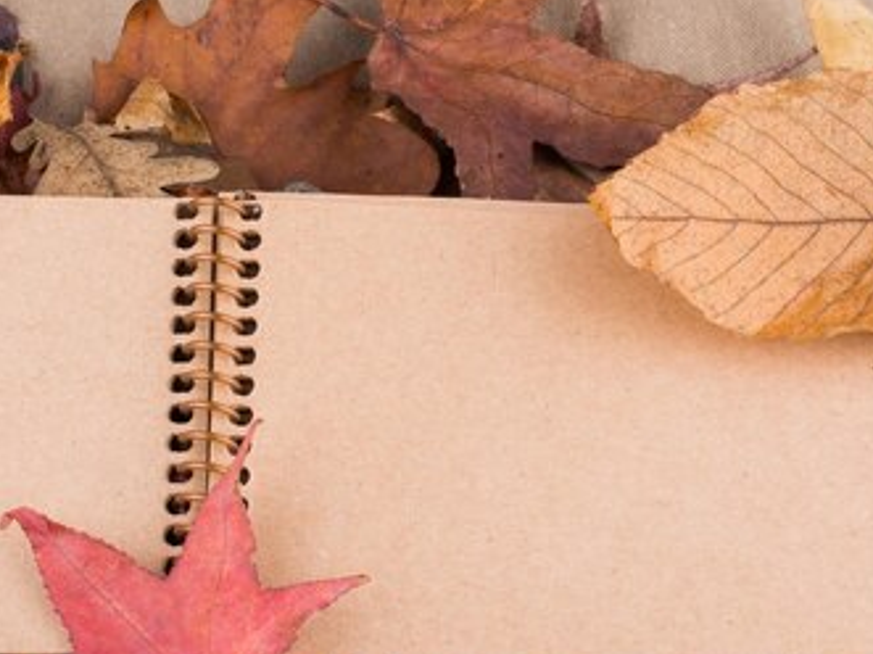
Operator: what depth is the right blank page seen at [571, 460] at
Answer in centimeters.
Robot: The camera is 71.2 cm from the right blank page seen at [571, 460].
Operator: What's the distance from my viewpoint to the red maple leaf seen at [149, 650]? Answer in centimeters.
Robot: The camera is 68.4 cm from the red maple leaf seen at [149, 650].
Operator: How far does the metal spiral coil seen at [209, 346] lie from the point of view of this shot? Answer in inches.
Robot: 28.2 in or so.
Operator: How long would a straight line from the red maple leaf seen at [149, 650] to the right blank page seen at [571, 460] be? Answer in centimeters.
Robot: About 13.9 cm apart.
